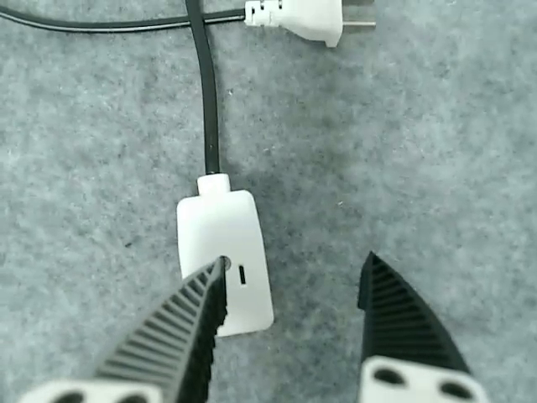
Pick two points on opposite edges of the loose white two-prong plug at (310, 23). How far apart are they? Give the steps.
True size ~ 5.5 cm
Edges: (246, 23), (374, 23)
Apparent size = 374 - 246 = 128 px
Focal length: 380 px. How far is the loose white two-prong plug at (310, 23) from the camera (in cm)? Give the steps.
Depth = focal length * true size / apparent size = 380 * 5.5 / 128 = 16.3 cm
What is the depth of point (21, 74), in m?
0.155
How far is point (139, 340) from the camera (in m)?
0.086
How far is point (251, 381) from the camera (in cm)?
15.0
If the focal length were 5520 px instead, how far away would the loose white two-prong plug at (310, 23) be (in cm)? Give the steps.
Depth = focal length * true size / apparent size = 5520 * 5.5 / 128 = 237.2 cm
